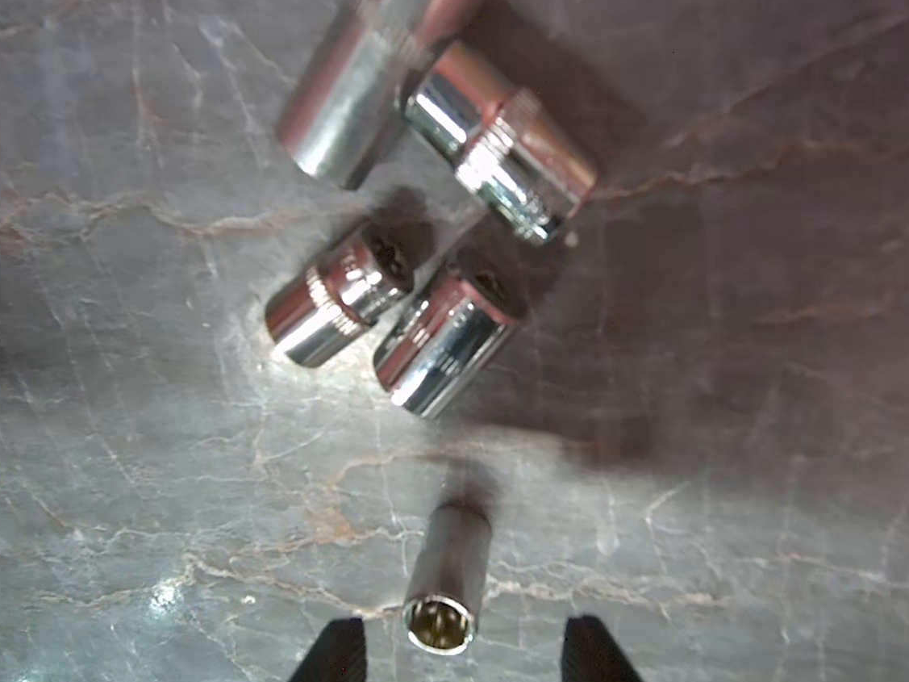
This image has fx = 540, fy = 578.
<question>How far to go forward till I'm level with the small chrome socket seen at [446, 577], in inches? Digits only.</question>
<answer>0.7</answer>
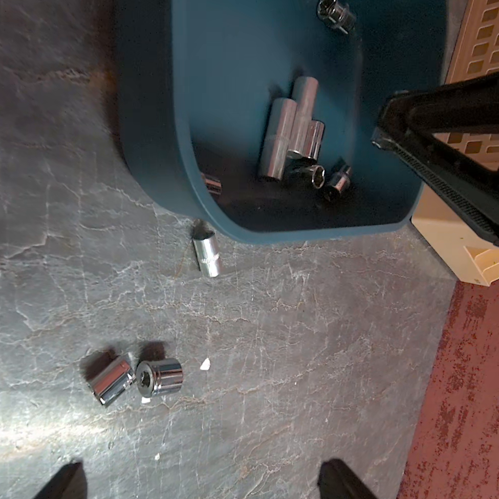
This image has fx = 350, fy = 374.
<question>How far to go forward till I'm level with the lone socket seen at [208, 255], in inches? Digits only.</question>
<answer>5.1</answer>
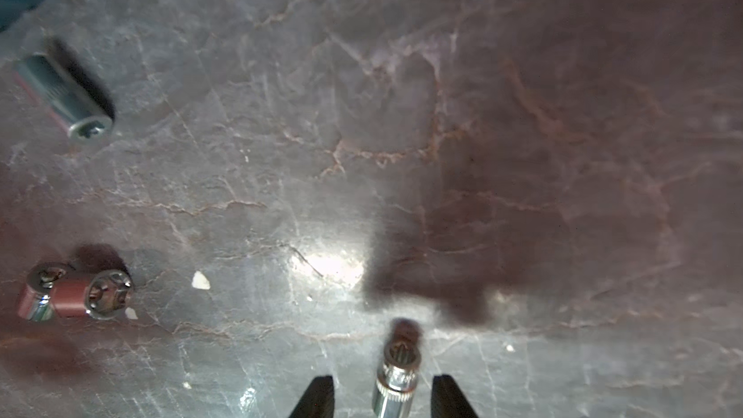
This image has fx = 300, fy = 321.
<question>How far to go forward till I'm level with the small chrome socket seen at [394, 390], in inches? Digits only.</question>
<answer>0.4</answer>
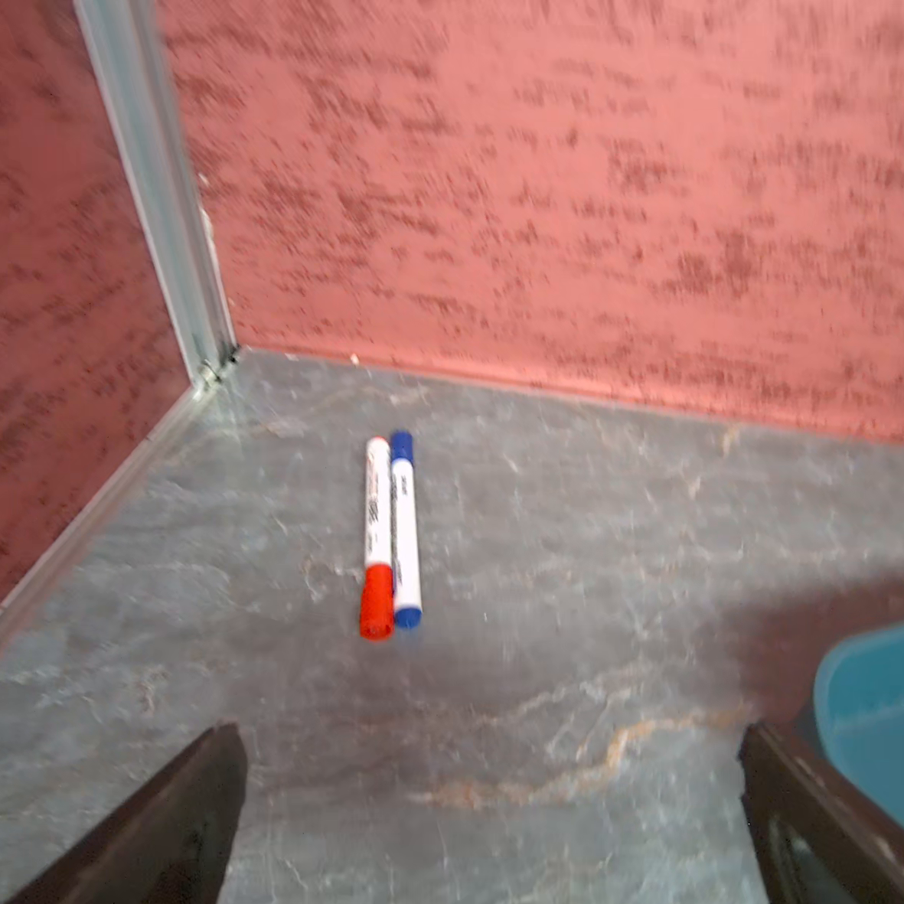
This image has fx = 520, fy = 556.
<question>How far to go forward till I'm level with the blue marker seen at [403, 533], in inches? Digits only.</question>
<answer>7.8</answer>
